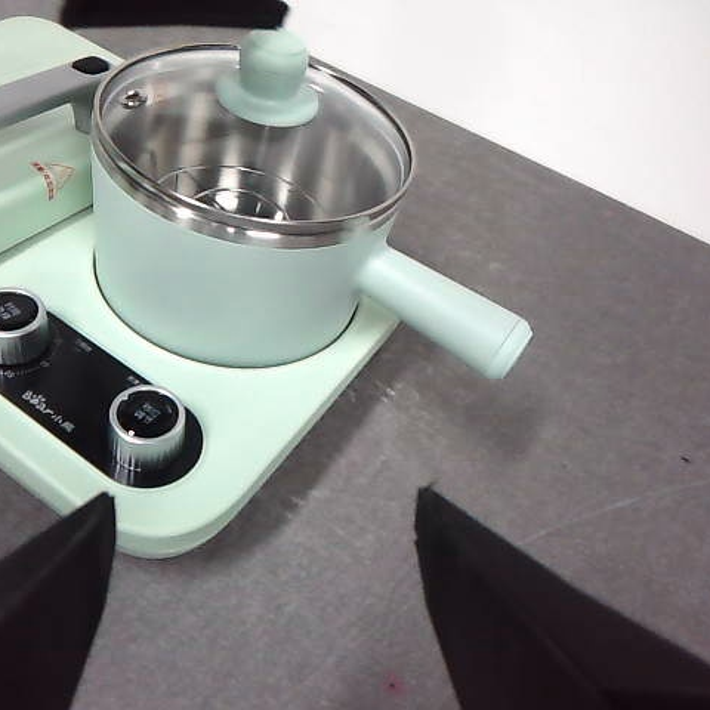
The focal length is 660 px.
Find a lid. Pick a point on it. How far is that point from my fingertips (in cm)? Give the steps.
Where the fingertips would meet: at (270, 512), depth ≈ 12.3 cm
Lid: at (247, 144), depth ≈ 31.8 cm
Ahead = object depth - fingertip depth = 31.8 - 12.3 = 19.5 cm
Right of the fingertips ≈ -0.9 cm
Down from the fingertips ≈ -12.9 cm
Distance = sqrt(ahead^2 + right^2 + down^2) = sqrt(19.5^2 + (-0.9)^2 + (-12.9)^2) = 23.4 cm
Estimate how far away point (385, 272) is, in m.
0.323
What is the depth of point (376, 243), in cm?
31.8
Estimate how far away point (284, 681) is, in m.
0.300
